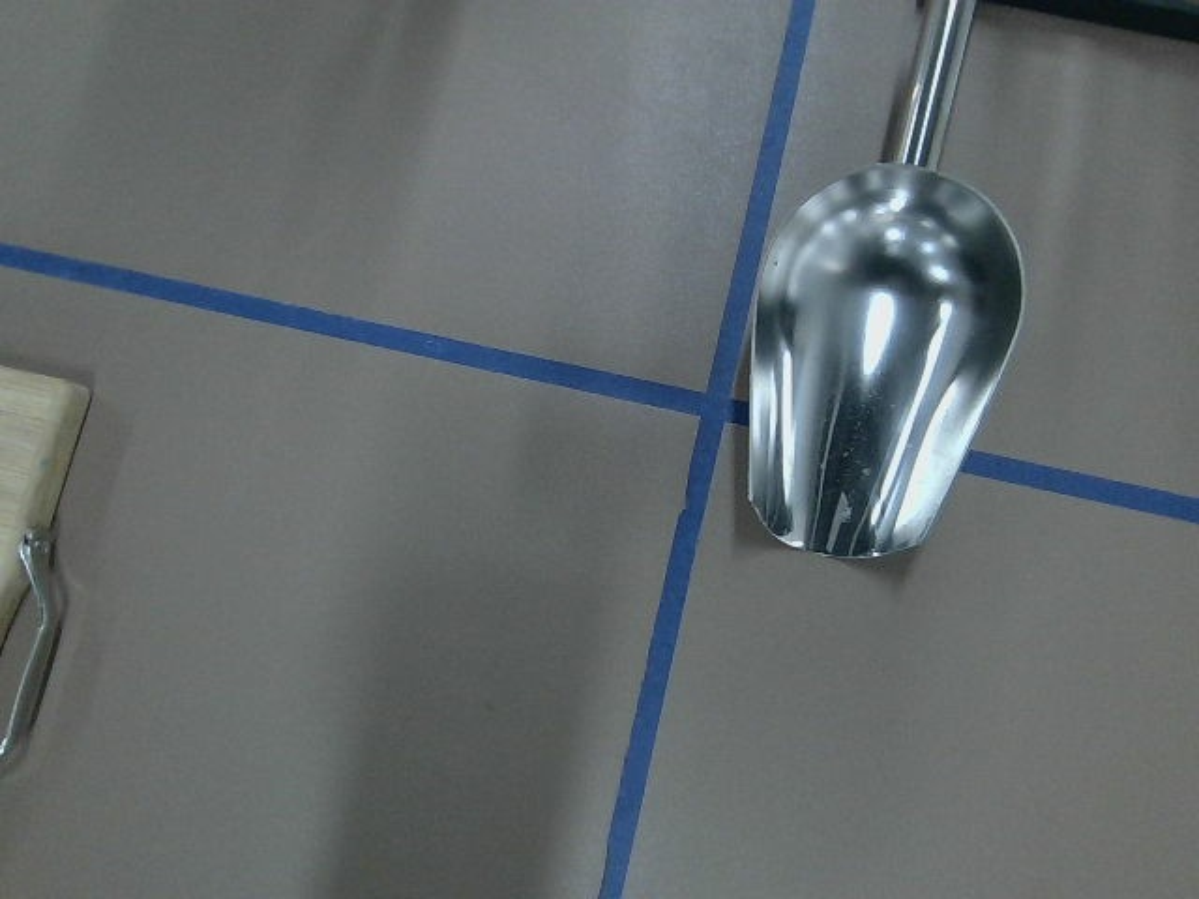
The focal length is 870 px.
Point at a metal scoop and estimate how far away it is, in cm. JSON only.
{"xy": [892, 281], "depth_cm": 31.5}
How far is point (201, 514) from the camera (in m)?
0.356
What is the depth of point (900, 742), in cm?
33.3
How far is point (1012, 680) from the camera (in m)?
0.334
